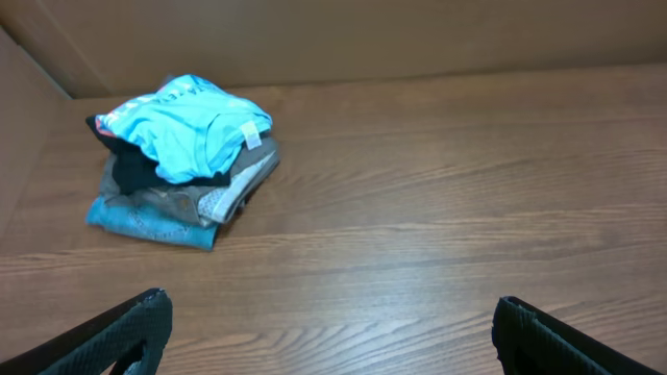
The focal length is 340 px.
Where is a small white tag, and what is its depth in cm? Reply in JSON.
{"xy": [251, 134], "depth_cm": 59.6}
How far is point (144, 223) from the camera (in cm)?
56.0
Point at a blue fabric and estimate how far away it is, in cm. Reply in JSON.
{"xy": [181, 121], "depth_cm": 53.3}
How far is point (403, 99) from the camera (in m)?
0.77
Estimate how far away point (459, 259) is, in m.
0.58
